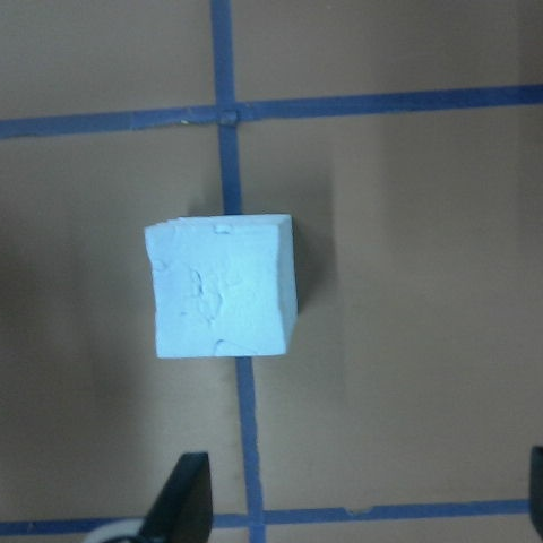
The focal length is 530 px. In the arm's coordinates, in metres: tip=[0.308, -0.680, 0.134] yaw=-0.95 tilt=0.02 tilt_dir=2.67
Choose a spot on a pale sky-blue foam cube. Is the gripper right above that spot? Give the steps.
Pale sky-blue foam cube: pixel (224, 279)
Spot straight below the gripper: (354, 345)
Gap right in the picture ≈ -0.058 m
Gap up in the picture ≈ 0.046 m
Picture right, in the arm's axes = (cos(yaw), sin(yaw)) = (cos(-0.95), sin(-0.95)) = (0.582, -0.813)
Picture up, in the arm's axes = (-sin(yaw), cos(yaw)) = (0.813, 0.582)
Move = gap right · picture right + gap up · picture up = -0.058 · (0.582, -0.813) + 0.046 · (0.813, 0.582) = (0.004, 0.074) m
Goal = tip + move = (0.308, -0.680) + (0.004, 0.074) = (0.312, -0.606) m
Distance to move = √(0.004² + 0.074²) = 0.074 m
Lined up (within 0.02 m)? 0.074 ≥ 0.02, so no
